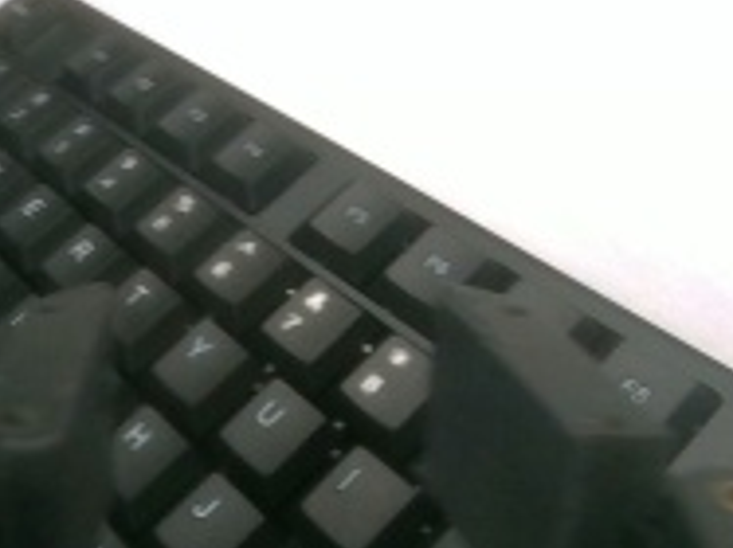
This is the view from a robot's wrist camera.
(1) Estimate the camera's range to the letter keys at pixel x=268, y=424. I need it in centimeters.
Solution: Roughly 14.1 centimeters.
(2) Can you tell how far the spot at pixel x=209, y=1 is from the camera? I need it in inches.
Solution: Roughly 9.8 inches.
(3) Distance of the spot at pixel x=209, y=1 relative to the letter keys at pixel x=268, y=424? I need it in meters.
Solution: Roughly 0.153 meters.
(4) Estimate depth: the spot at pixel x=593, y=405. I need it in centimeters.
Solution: Roughly 7.8 centimeters.
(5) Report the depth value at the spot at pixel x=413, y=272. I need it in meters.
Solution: Roughly 0.155 meters.
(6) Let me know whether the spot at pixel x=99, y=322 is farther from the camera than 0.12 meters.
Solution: Nope.
